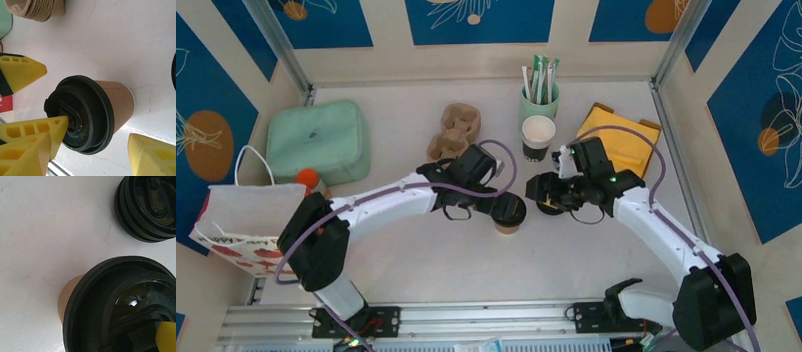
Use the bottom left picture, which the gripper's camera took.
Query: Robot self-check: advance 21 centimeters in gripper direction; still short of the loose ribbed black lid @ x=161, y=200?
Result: No
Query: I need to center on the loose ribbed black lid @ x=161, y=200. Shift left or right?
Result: Right
